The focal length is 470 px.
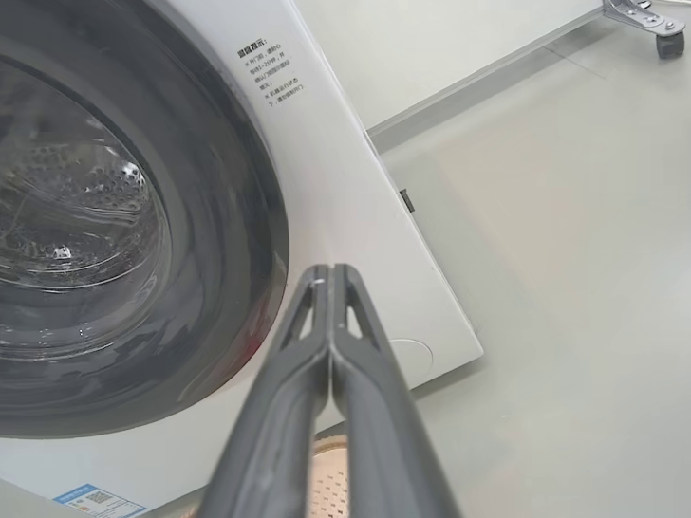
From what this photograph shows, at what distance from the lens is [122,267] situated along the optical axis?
1.519ft

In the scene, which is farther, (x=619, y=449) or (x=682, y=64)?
(x=682, y=64)

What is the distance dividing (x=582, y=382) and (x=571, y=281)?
0.509 feet

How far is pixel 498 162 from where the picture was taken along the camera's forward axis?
0.907 meters

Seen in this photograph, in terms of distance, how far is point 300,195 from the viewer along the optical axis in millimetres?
406

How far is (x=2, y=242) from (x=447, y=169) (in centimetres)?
77.8

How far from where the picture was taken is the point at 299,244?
434mm

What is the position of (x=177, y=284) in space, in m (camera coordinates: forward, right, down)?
(0.430, -0.154, 0.023)

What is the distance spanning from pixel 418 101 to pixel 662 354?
0.706 metres

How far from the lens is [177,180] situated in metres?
0.368

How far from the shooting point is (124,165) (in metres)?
0.413

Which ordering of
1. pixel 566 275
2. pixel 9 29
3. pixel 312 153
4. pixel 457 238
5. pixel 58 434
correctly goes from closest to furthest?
pixel 9 29
pixel 312 153
pixel 58 434
pixel 566 275
pixel 457 238

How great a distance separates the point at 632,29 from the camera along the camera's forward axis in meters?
0.988

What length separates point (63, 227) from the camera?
17.73 inches

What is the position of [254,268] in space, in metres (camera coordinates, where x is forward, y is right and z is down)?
(0.411, -0.079, 0.008)

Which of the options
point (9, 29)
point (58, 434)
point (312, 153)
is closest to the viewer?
point (9, 29)

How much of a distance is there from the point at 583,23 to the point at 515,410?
2.745ft

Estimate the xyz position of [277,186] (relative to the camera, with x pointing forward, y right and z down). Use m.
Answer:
(0.372, -0.053, -0.057)

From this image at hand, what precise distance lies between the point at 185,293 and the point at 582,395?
44.0 cm

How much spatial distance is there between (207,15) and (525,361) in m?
0.510

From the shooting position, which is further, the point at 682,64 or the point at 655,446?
the point at 682,64

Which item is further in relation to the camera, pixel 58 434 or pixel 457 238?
pixel 457 238

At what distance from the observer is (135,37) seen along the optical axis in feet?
0.993
